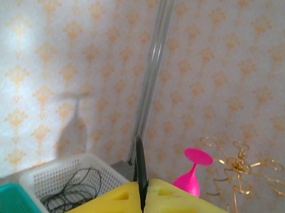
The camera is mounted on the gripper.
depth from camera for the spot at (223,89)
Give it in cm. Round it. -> 79 centimeters.
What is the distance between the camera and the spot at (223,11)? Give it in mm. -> About 750 millimeters.
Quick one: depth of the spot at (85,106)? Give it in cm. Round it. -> Approximately 82 centimeters.
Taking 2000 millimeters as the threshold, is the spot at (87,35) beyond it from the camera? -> No
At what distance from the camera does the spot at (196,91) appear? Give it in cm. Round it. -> 86 centimeters.
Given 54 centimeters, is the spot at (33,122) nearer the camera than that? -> No
